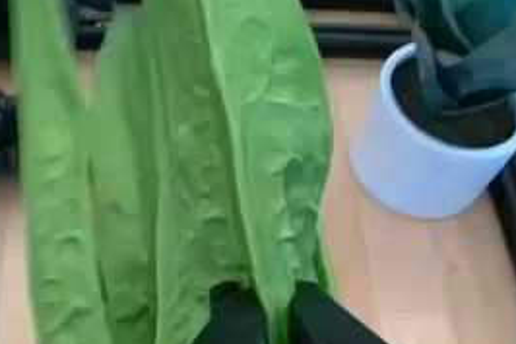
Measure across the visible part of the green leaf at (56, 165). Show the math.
True span ≈ 1.6 cm
Edge pixels: (22, 170), (88, 162)
Span in pixels = √((88 - 22)² + (170 - 162)²) = 66 px
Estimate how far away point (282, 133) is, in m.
0.109
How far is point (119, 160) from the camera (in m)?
0.138
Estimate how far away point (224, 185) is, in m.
0.109
